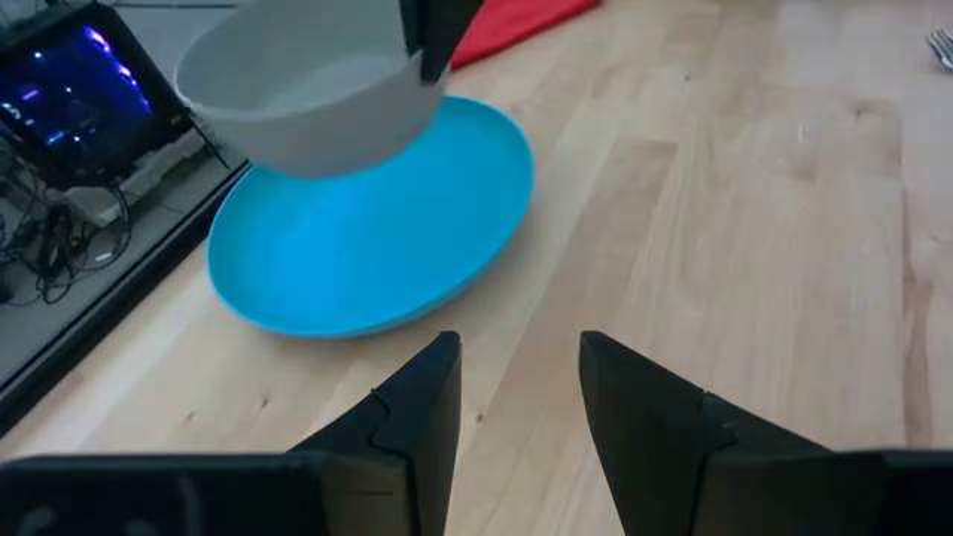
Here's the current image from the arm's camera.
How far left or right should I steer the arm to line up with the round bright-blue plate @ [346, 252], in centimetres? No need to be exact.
11 centimetres to the left

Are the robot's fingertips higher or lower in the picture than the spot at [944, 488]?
higher

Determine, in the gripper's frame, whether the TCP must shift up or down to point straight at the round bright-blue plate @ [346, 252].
down

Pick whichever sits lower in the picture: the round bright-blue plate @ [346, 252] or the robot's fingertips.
the robot's fingertips

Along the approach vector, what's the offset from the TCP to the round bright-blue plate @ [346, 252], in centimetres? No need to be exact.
around 26 centimetres

